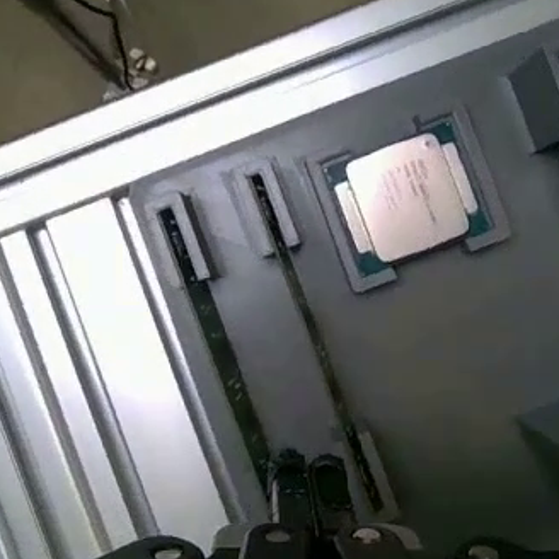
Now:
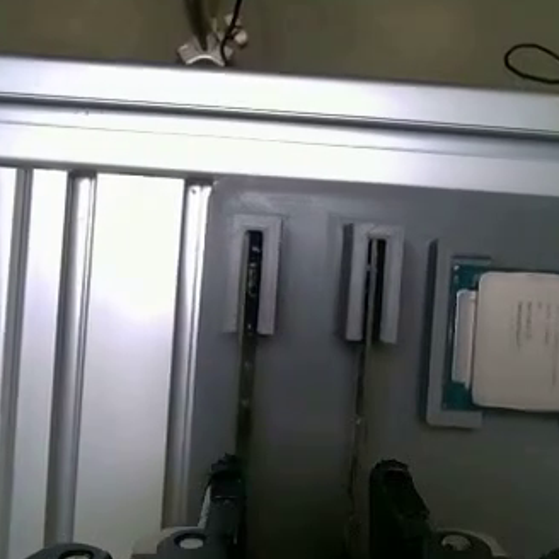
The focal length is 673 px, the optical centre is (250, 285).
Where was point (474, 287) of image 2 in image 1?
[345, 178]
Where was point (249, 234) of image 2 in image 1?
[161, 213]
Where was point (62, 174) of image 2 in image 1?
[21, 234]
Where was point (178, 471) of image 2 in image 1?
[198, 410]
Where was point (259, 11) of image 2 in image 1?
[164, 30]
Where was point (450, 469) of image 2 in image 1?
[394, 319]
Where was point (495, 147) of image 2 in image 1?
[325, 68]
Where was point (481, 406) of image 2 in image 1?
[389, 262]
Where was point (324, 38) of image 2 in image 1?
[231, 27]
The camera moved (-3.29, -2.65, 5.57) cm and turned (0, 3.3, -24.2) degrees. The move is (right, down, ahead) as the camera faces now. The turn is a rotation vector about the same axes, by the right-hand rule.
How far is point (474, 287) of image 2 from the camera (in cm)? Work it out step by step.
Same point in image 1: (345, 178)
Lens distortion: small
Without the rotation = (345, 178) rotated by (0, -3.3, 24.2) degrees = (342, 219)
Disparity in x = 342 - 474 = -132 px
Pixels from centre = 342 - 250 = 92 px
Depth = (focal length * move right - pixels from centre * move ahead) / disparity = (673 * (-3.29) - 92 * 5.57) / (-132) = (-2214.17 - 512.44) / (-132) = -2726.61 / (-132) = 20.7 cm
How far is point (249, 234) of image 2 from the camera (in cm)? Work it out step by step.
Same point in image 1: (161, 213)
Lens distortion: small
Without the rotation = (161, 213) rotated by (0, -3.3, 24.2) degrees = (160, 174)
Disparity in x = 160 - 249 = -89 px
Pixels from centre = 160 - 250 = -90 px
Depth = (focal length * move right - pixels from centre * move ahead) / disparity = (673 * (-3.29) - (-90) * 5.57) / (-89) = (-2214.17 - (-501.3)) / (-89) = -1712.87 / (-89) = 19.2 cm
